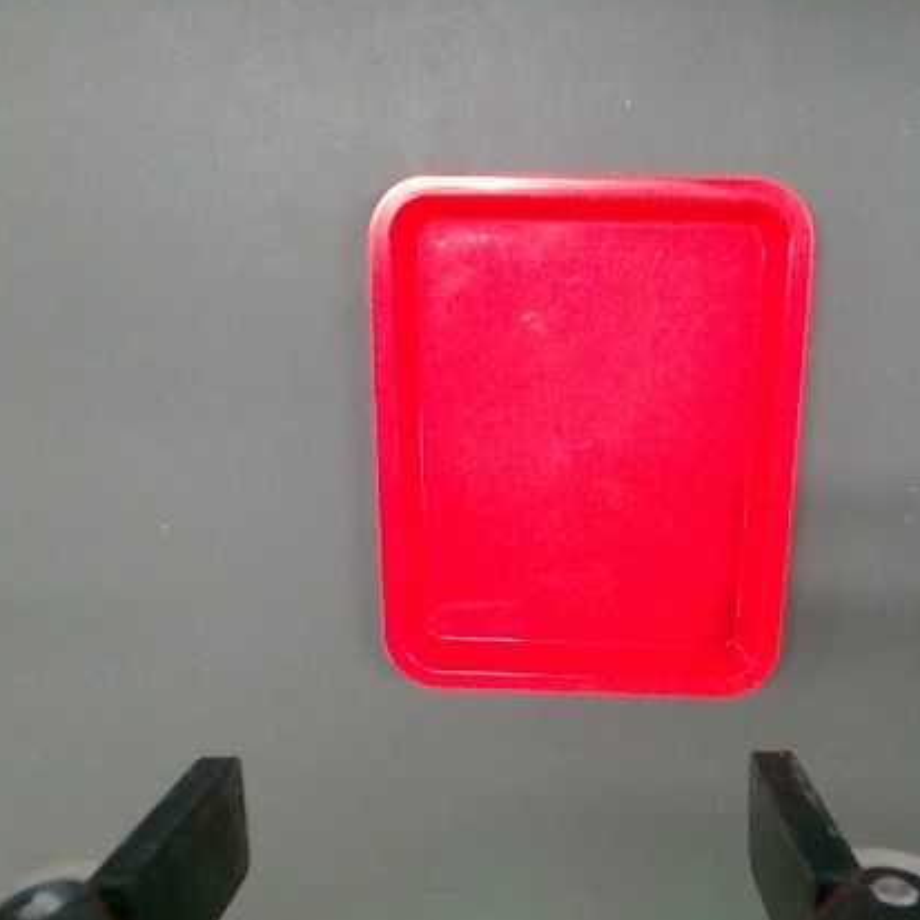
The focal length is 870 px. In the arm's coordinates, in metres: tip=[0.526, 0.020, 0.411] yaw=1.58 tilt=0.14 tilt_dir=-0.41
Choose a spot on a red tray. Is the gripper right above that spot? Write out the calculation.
Red tray: pixel (591, 433)
Where the gripper would land: (575, 441)
Error right in the image ≈ 0.011 m
Error up in the image ≈ 0.005 m
Image right, in the arm's axes = (cos(yaw), sin(yaw)) = (cos(1.58), sin(1.58)) = (-0.009, 1.000)
Image up, in the arm's axes = (-sin(yaw), cos(yaw)) = (-1.000, -0.009)
Move = error right × image right + error up × image up = 0.011 × (-0.009, 1.000) + 0.005 × (-1.000, -0.009) = (-0.005, 0.011) m
New position = tip + move = (0.526, 0.020) + (-0.005, 0.011) = (0.521, 0.031) m
Length of the move = √((-0.005)² + 0.011²) = 0.012 m
Lined up (within 0.02 m)? 0.012 < 0.02, so yes
